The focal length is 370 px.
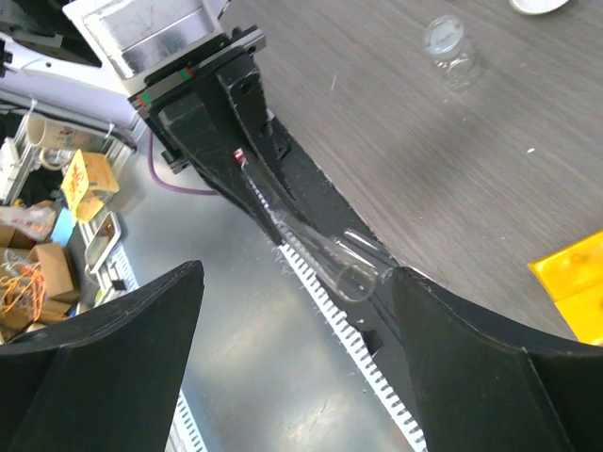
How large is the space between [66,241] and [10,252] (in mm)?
451

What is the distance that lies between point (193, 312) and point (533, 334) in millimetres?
108

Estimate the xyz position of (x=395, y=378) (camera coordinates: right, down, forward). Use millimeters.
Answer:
(112, 185, 446)

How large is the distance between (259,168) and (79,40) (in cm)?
15.4

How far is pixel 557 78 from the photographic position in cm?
37.8

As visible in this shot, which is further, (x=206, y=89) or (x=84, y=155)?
(x=84, y=155)

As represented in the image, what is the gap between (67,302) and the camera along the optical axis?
2.62 m

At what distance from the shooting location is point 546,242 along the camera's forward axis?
0.37 m

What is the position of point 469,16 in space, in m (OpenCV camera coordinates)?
(0.198, -0.249, 0.434)

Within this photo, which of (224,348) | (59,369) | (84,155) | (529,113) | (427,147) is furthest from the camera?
(84,155)

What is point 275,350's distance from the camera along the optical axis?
55.8 cm

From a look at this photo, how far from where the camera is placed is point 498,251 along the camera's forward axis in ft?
1.30

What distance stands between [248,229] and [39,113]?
49.1cm

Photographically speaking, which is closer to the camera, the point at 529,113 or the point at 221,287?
the point at 529,113

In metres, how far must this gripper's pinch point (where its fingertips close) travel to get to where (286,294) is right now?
0.41

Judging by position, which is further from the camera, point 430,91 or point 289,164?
point 289,164

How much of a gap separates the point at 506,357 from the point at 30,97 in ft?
2.86

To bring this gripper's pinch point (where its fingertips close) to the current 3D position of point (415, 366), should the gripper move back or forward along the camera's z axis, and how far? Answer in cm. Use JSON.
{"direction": "back", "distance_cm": 3.3}

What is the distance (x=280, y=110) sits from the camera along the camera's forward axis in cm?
59.4

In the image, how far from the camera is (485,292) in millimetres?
400

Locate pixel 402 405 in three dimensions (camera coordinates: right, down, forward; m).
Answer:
(0.120, 0.215, 0.439)

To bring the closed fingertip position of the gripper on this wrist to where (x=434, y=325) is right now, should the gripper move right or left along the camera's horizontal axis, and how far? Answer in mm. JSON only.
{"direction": "right", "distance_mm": 39}

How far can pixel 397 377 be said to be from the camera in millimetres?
445

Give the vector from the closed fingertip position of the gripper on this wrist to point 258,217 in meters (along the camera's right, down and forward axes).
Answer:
(-0.026, -0.023, 0.095)

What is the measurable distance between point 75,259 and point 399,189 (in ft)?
9.43

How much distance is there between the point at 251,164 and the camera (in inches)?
9.36

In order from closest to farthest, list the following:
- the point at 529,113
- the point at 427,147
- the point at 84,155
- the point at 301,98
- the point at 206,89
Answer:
the point at 206,89 → the point at 529,113 → the point at 427,147 → the point at 301,98 → the point at 84,155
